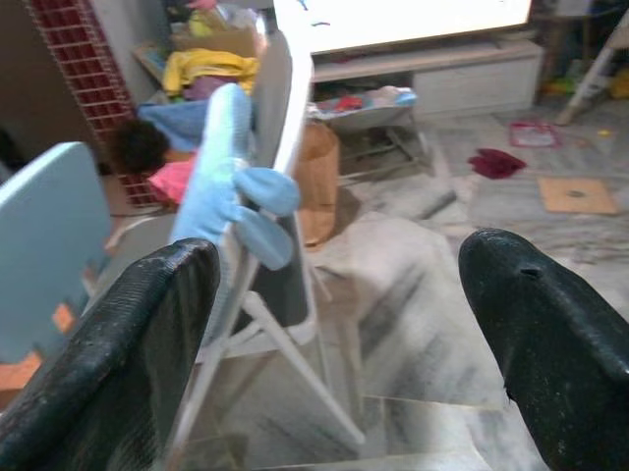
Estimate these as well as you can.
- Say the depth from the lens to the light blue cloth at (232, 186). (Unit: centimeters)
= 42.9
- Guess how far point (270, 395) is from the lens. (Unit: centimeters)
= 94.8
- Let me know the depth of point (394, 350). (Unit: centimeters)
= 99.9
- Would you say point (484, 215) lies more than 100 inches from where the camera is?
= No.
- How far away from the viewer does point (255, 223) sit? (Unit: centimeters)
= 42.1
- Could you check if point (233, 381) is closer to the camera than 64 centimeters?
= No.
